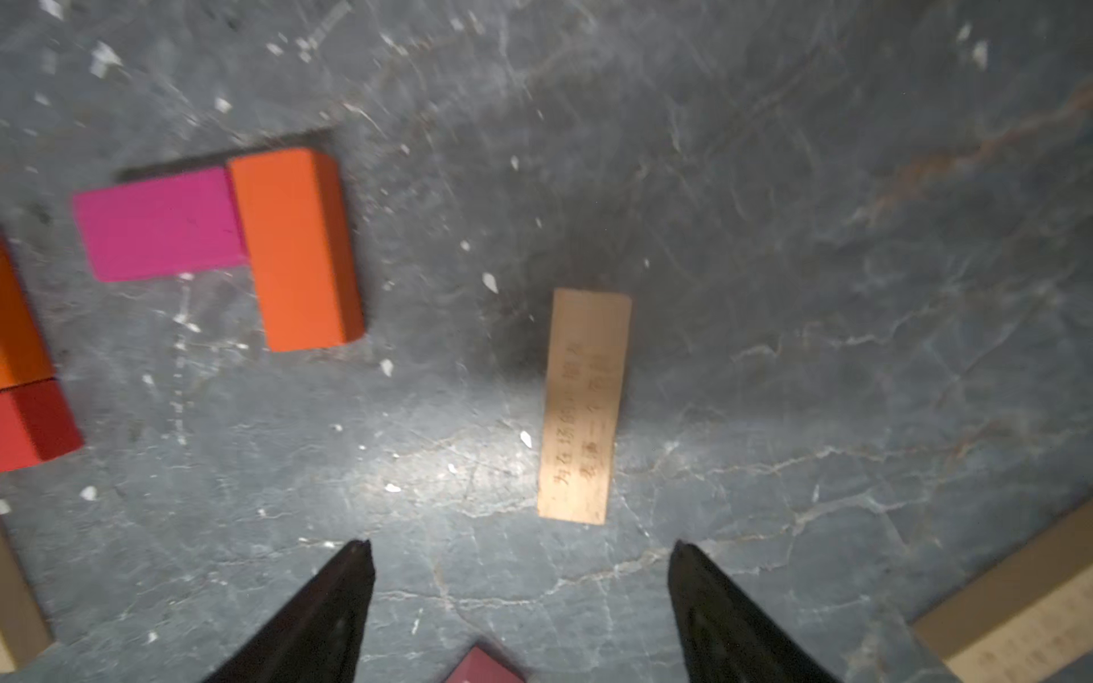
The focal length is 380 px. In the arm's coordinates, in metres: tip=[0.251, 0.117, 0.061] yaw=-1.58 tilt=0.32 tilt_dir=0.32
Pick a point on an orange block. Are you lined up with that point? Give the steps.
Orange block: pixel (286, 183)
Spot straight below the gripper: (542, 474)
Error right in the image ≈ -0.085 m
Error up in the image ≈ 0.092 m
Image right, in the arm's axes = (cos(yaw), sin(yaw)) = (cos(-1.58), sin(-1.58)) = (-0.009, -1.000)
Image up, in the arm's axes = (-sin(yaw), cos(yaw)) = (1.000, -0.009)
Move = error right × image right + error up × image up = -0.085 × (-0.009, -1.000) + 0.092 × (1.000, -0.009) = (0.093, 0.084) m
New position = tip + move = (0.251, 0.117) + (0.093, 0.084) = (0.344, 0.201) m
Length of the move = √(0.093² + 0.084²) = 0.125 m
Lined up (within 0.02 m)? 0.125 ≥ 0.02, so no
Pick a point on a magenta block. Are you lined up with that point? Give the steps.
Magenta block: pixel (157, 229)
Spot straight below the gripper: (542, 474)
Error right in the image ≈ -0.135 m
Error up in the image ≈ 0.080 m
Image right, in the arm's axes = (cos(yaw), sin(yaw)) = (cos(-1.58), sin(-1.58)) = (-0.009, -1.000)
Image up, in the arm's axes = (-sin(yaw), cos(yaw)) = (1.000, -0.009)
Move = error right × image right + error up × image up = -0.135 × (-0.009, -1.000) + 0.080 × (1.000, -0.009) = (0.081, 0.134) m
New position = tip + move = (0.251, 0.117) + (0.081, 0.134) = (0.332, 0.251) m
Length of the move = √(0.081² + 0.134²) = 0.157 m
Lined up (within 0.02 m)? 0.157 ≥ 0.02, so no
